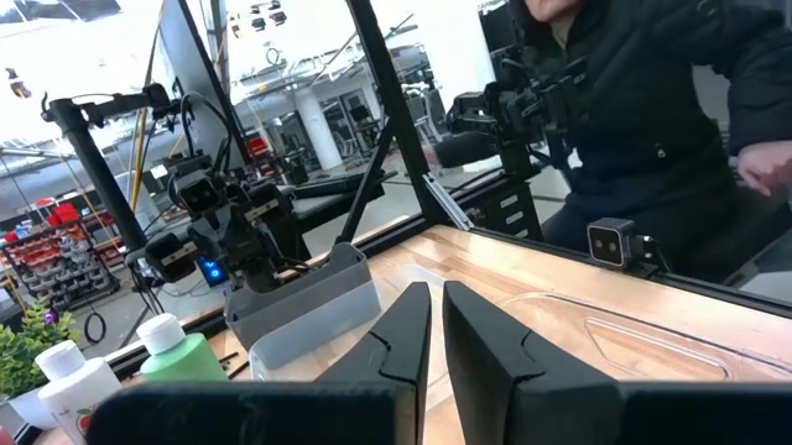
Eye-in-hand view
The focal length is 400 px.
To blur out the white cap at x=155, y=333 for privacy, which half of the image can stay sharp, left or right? right
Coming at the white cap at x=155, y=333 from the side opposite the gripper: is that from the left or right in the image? left
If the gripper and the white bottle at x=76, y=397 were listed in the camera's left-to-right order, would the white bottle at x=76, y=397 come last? no
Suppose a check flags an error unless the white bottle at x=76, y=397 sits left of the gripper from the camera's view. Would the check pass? yes
